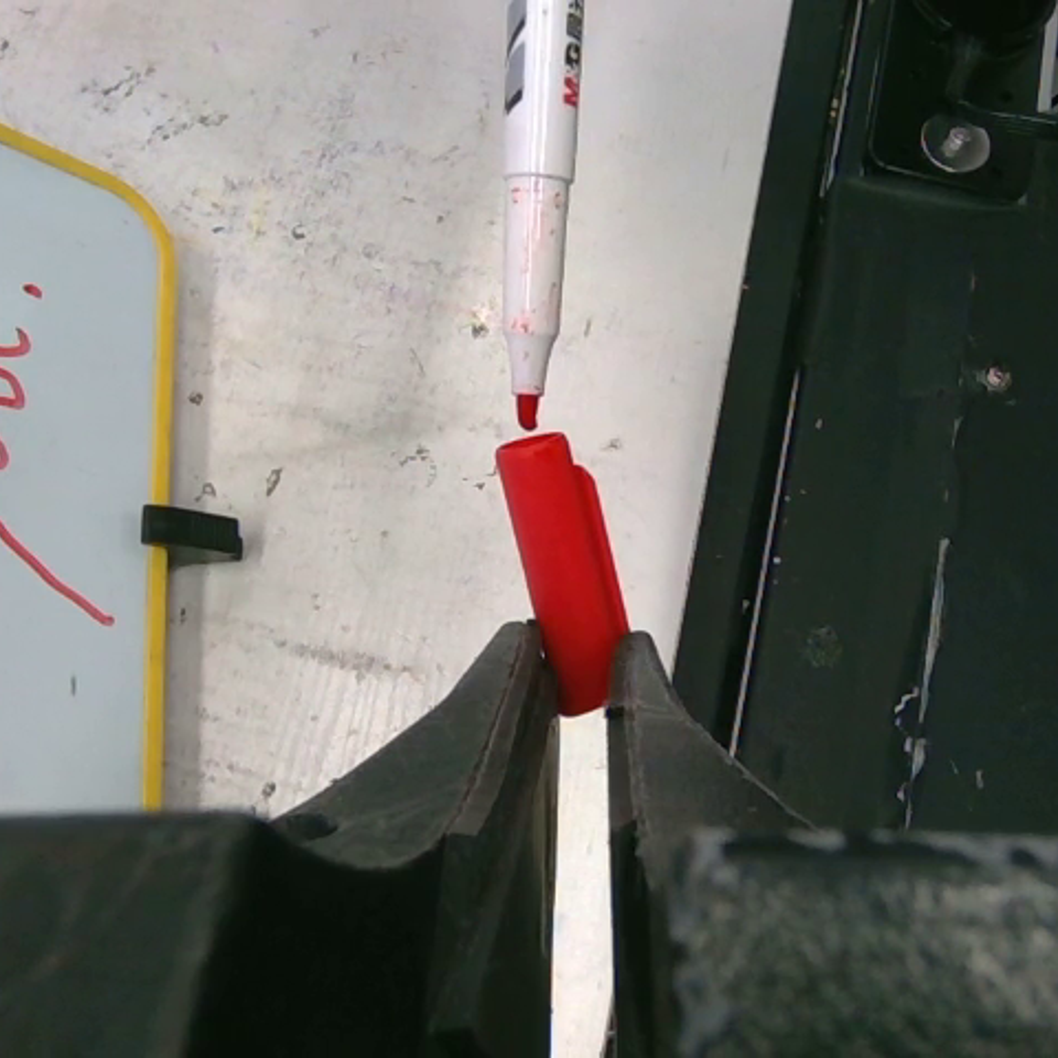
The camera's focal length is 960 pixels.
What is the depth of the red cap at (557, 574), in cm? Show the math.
Real span ≈ 1.3 cm
Edge pixels: (526, 583), (612, 561)
Span in the image = √((612 - 526)² + (583 - 561)²) = 89 px
Depth = focal length × real span / span in the image = 960 × 1.3 / 89 = 14.0 cm
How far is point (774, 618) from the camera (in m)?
0.351
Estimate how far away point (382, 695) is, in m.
0.333
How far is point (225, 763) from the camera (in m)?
0.323
